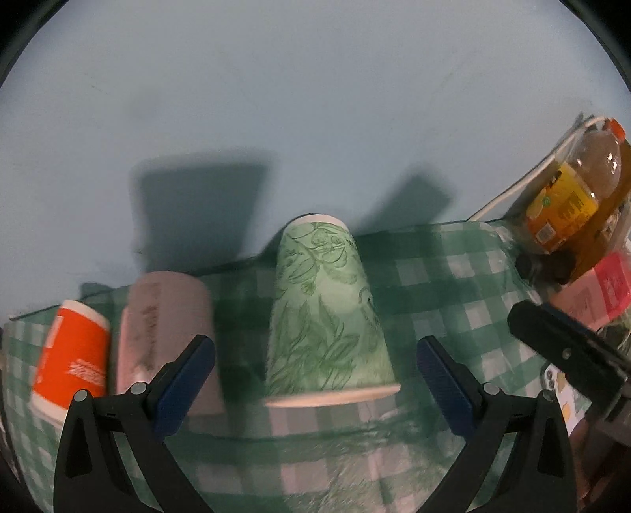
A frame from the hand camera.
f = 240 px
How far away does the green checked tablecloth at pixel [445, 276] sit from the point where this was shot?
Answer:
The depth is 226 mm.
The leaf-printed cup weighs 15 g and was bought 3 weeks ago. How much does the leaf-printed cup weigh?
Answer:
The leaf-printed cup weighs 15 g.
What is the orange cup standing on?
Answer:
The checked tablecloth
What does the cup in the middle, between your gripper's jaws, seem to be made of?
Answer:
It seems to be made of paper.
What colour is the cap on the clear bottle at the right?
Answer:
The bottle's cap is orange.
